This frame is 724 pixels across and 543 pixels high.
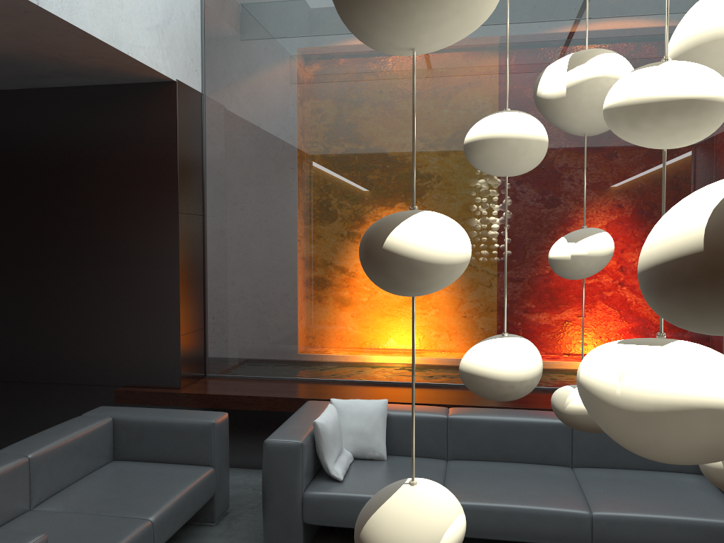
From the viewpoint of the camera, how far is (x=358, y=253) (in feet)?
16.8

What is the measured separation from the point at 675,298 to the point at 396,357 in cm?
493

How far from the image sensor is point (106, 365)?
5.03m

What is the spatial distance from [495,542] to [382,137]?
10.1 feet

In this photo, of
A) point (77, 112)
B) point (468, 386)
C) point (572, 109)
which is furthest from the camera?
point (77, 112)

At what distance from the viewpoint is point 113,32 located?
4009 millimetres

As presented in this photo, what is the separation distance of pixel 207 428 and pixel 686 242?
12.8 ft

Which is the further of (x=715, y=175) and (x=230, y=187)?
(x=230, y=187)

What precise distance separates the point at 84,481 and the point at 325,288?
2.31m

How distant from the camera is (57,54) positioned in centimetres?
417

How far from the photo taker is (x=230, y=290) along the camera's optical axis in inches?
210

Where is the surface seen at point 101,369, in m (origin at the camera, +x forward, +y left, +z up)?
(5.04, 2.09, -0.79)

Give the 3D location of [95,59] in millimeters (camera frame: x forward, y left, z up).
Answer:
(4283, 1823, 1447)

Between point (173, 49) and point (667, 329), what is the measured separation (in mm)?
4312

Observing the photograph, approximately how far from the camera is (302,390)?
489 cm

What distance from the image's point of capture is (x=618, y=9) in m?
4.69

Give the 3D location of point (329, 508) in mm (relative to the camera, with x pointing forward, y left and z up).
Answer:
(3394, 178, -1284)

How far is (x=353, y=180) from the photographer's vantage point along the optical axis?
5102mm

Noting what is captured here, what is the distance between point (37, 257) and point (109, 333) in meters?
0.87

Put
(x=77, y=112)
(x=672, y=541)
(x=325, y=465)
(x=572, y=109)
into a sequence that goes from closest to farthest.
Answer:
(x=572, y=109) < (x=672, y=541) < (x=325, y=465) < (x=77, y=112)

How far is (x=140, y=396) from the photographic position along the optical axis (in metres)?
4.89

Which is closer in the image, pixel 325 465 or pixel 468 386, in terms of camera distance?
pixel 468 386
